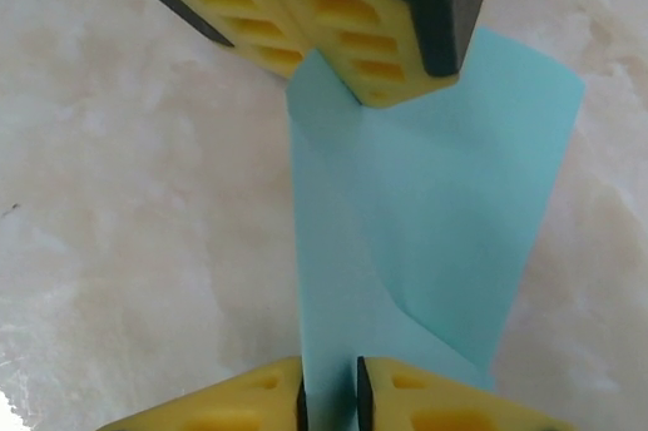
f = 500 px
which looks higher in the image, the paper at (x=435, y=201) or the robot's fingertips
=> The paper at (x=435, y=201).
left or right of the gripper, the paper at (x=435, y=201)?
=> Right.
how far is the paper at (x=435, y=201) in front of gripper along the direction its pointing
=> Roughly 4.9 centimeters.
